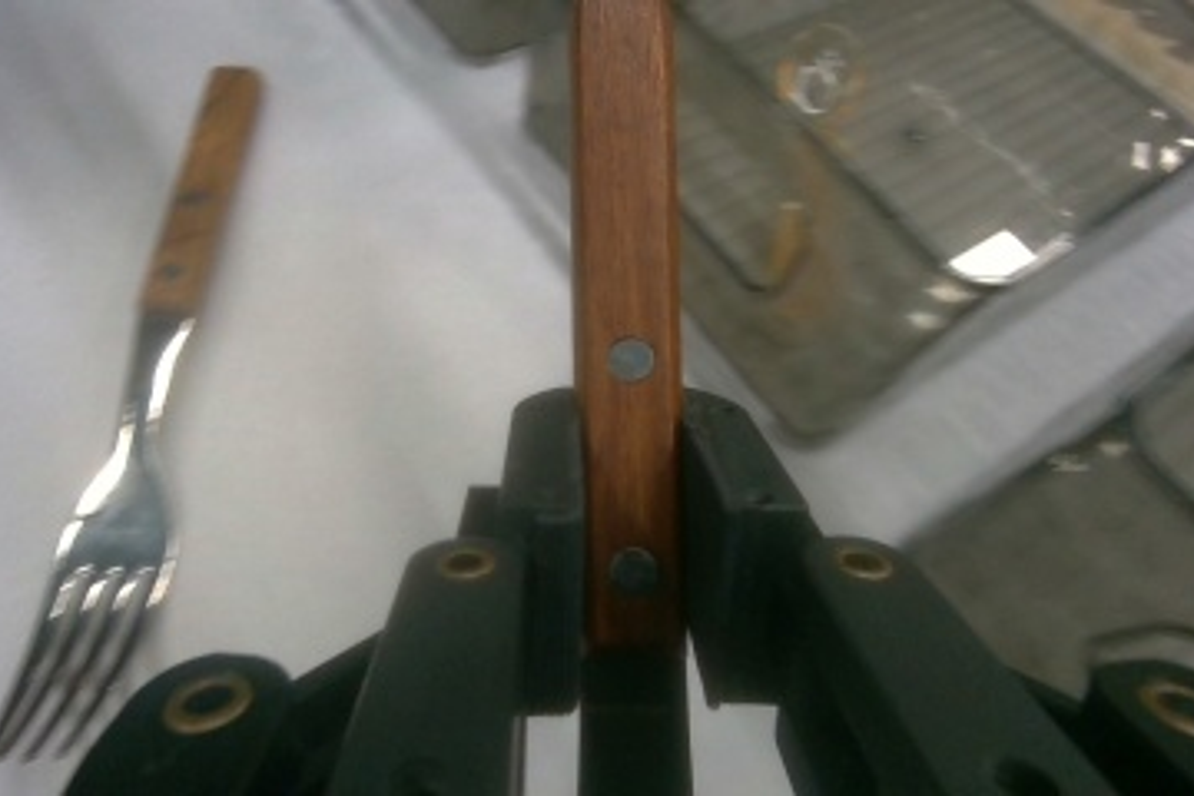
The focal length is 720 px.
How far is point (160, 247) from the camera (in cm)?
19.1
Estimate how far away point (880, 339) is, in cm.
22.2
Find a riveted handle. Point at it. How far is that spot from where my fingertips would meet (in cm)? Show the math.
Where the fingertips would meet: at (616, 440), depth ≈ 11.2 cm
Riveted handle: at (625, 250), depth ≈ 8.8 cm
Forward = object depth − fingertip depth = 8.8 − 11.2 = -2.4 cm
Right of the fingertips ≈ -0.1 cm
Down from the fingertips ≈ -2.5 cm
Total distance = √(forward² + right² + down²) = √((-2.4)² + (-0.1)² + (-2.5)²) = 3.5 cm
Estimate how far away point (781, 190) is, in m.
0.246
